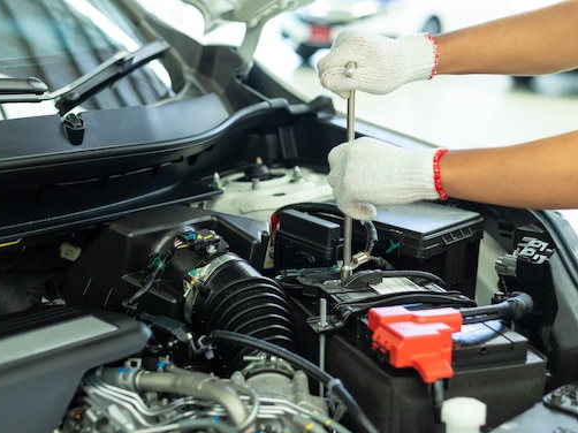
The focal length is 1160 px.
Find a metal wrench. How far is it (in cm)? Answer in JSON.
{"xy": [348, 219], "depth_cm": 118.7}
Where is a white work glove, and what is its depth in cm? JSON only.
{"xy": [377, 62], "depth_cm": 123.0}
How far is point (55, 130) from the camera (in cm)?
121.0
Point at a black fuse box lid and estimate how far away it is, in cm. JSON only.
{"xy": [426, 228], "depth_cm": 127.6}
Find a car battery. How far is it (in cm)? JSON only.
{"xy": [407, 387], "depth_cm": 102.7}
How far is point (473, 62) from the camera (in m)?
1.261
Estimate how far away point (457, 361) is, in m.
1.044
